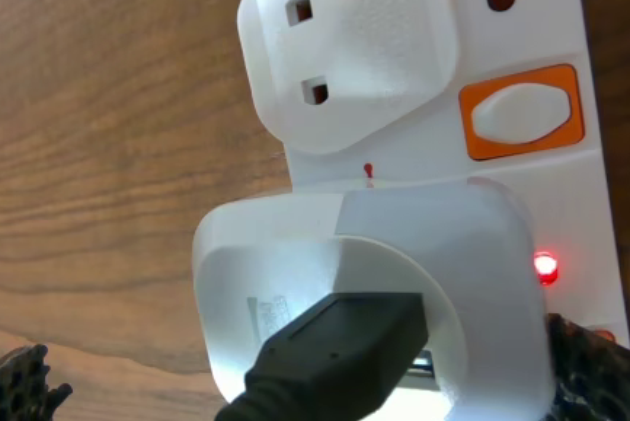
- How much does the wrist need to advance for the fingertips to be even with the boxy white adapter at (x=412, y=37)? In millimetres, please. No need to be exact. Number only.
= 28
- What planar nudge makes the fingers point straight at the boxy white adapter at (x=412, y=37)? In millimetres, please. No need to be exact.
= right: 30, up: 62
